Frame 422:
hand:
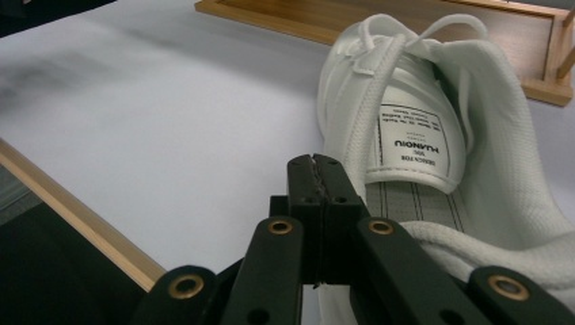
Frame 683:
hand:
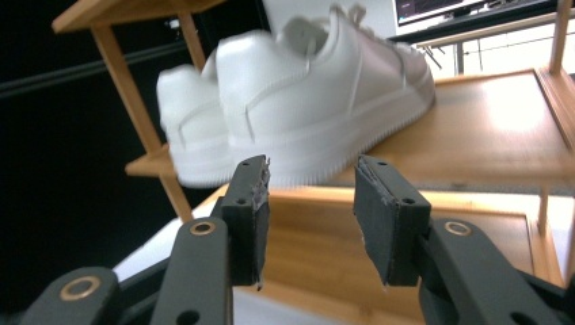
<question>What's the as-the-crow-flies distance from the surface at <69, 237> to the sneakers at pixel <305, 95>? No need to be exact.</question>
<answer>around 127 centimeters</answer>
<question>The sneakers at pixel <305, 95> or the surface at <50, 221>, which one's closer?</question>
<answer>the sneakers at pixel <305, 95></answer>
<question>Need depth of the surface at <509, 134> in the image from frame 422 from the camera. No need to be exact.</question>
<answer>around 14 centimeters</answer>
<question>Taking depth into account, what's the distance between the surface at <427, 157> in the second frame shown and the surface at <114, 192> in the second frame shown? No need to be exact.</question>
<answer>around 132 centimeters</answer>
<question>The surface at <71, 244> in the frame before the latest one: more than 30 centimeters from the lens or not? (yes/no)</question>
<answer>no</answer>
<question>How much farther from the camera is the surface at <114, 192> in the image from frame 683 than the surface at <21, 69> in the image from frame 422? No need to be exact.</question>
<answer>89 centimeters</answer>
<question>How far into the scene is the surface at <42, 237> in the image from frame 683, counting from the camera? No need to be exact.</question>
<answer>around 105 centimeters</answer>
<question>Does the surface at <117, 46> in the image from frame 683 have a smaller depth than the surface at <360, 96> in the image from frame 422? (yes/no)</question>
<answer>no</answer>
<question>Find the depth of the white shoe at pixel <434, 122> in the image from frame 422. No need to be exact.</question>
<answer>around 17 centimeters</answer>
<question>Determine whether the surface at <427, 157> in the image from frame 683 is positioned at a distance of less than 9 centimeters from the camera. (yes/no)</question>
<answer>no</answer>
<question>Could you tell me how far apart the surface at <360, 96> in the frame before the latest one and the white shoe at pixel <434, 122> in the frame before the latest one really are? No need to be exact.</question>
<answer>around 6 centimeters</answer>
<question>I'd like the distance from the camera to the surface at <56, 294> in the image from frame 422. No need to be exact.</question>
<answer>around 17 centimeters</answer>
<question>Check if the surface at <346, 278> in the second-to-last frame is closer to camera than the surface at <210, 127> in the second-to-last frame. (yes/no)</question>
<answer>yes</answer>
